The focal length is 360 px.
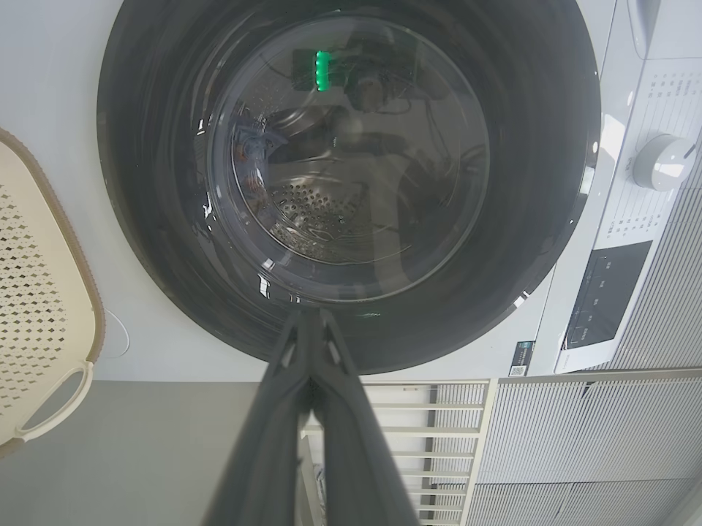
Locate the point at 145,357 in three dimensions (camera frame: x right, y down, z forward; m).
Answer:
(-0.309, 0.144, 0.510)

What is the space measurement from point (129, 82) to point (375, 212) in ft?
0.910

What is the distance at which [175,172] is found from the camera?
35.7 cm

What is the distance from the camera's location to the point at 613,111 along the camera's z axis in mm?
378

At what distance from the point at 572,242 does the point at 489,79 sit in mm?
217

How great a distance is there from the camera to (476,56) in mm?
338

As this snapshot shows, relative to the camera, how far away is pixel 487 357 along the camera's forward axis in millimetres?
509

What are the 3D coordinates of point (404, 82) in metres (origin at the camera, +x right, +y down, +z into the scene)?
(0.053, -0.178, 0.364)

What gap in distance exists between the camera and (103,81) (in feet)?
1.017

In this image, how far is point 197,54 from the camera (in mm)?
313

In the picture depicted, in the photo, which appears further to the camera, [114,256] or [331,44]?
[114,256]

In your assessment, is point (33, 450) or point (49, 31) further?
point (33, 450)

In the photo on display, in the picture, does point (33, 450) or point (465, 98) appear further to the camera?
point (33, 450)

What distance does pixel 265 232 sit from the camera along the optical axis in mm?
436

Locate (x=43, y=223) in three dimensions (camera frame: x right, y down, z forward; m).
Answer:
(-0.352, -0.047, 0.379)

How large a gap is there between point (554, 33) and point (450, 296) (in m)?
0.266

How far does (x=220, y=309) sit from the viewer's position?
0.428m

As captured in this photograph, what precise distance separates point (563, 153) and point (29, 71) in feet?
1.725

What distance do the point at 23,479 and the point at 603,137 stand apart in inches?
32.88

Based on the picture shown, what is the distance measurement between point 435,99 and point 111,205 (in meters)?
0.356

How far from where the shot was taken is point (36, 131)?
0.356 meters
